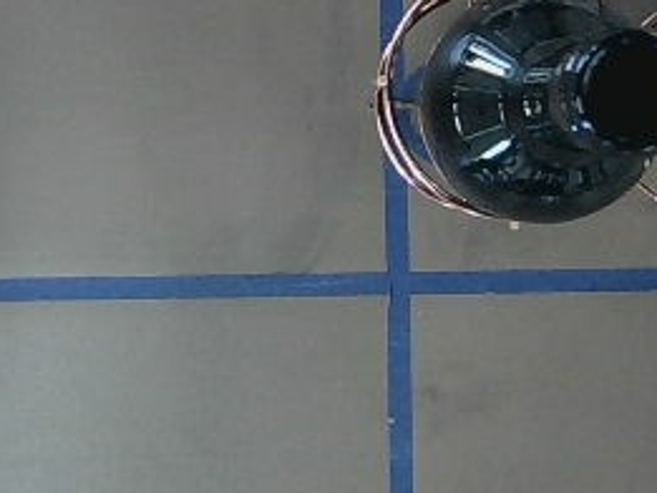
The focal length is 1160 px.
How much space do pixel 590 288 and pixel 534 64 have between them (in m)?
0.213

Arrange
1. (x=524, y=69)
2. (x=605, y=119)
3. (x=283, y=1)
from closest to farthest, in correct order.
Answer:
1. (x=605, y=119)
2. (x=524, y=69)
3. (x=283, y=1)

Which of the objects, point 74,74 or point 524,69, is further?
point 74,74

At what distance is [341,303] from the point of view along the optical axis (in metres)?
0.507

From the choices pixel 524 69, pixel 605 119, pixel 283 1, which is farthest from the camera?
pixel 283 1

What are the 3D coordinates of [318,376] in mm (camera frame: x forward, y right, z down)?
(509, -5, 56)

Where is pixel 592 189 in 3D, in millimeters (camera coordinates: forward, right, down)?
(337, 76, -16)

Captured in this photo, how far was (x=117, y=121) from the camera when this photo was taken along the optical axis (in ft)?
1.644

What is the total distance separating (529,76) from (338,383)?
0.753 feet

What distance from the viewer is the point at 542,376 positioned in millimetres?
509

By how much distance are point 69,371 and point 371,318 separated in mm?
133

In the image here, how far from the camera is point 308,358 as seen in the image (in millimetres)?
509

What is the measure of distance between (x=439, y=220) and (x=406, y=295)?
0.116ft

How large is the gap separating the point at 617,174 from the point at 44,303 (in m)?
0.273

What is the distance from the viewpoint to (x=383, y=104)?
39.8cm

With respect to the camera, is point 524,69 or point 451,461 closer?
point 524,69

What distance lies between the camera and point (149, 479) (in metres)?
0.513

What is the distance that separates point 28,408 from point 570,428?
0.767 ft

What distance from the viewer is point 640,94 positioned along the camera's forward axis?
246 mm

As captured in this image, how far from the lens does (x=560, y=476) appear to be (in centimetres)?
51.2

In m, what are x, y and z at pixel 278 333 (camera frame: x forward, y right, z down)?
(0.508, -0.022, 0.037)

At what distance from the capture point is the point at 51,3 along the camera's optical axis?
49.7 cm
